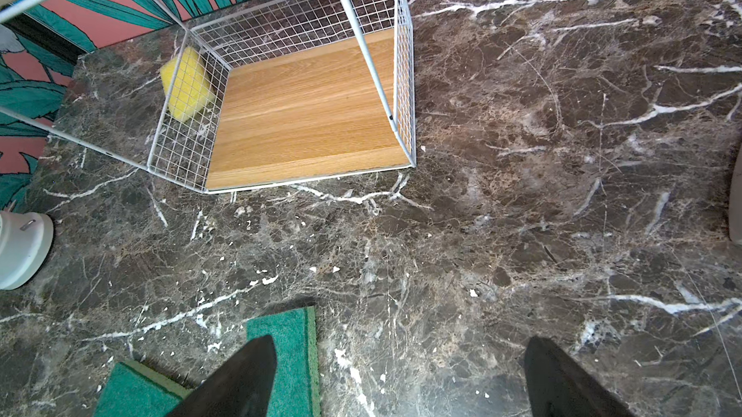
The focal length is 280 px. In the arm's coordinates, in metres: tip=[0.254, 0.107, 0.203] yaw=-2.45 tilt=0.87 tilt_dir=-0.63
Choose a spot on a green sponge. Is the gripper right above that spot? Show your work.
Green sponge: pixel (293, 415)
Spot straight below the gripper: (455, 324)
Error right in the image ~ -0.154 m
Error up in the image ~ -0.076 m
Image right, in the arm's axes = (cos(yaw), sin(yaw)) = (cos(-2.45), sin(-2.45)) = (-0.770, -0.638)
Image up, in the arm's axes = (-sin(yaw), cos(yaw)) = (0.638, -0.770)
Move = error right * image right + error up * image up = -0.154 * (-0.770, -0.638) + (-0.076) * (0.638, -0.770) = (0.070, 0.157) m
Goal = tip + move = (0.254, 0.107) + (0.070, 0.157) = (0.324, 0.264) m
Distance to move = sqrt(0.070**2 + 0.157**2) = 0.172 m
Lined up (within 0.02 m)? 0.172 >= 0.02, so no
